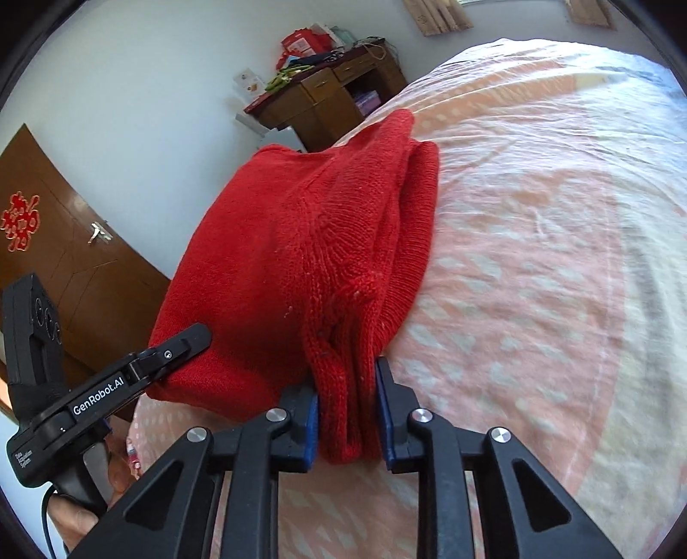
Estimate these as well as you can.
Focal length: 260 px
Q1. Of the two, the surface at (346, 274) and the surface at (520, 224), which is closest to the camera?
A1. surface at (346, 274)

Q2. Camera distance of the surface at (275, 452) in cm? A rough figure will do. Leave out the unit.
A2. 6

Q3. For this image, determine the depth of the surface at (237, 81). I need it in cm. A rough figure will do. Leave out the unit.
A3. 117

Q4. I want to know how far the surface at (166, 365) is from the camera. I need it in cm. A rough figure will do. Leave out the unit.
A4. 11

